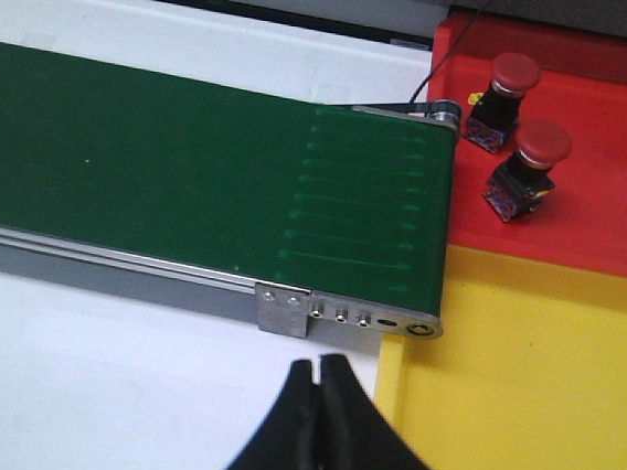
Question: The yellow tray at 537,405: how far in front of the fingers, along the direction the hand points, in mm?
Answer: about 205 mm

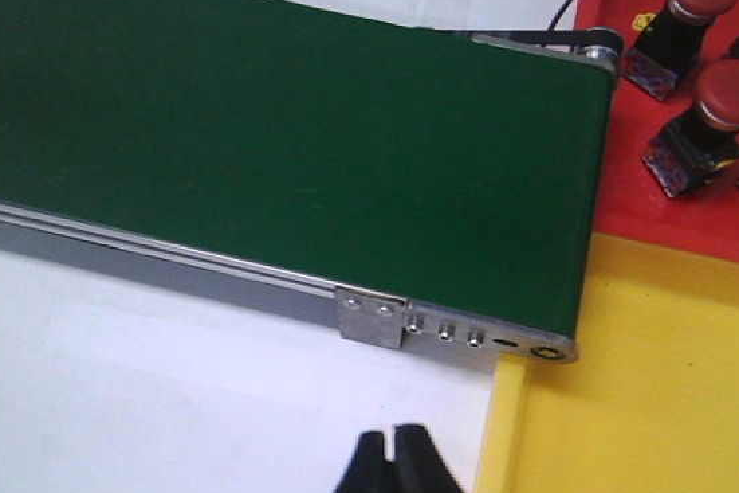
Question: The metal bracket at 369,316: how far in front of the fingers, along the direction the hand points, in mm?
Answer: about 197 mm

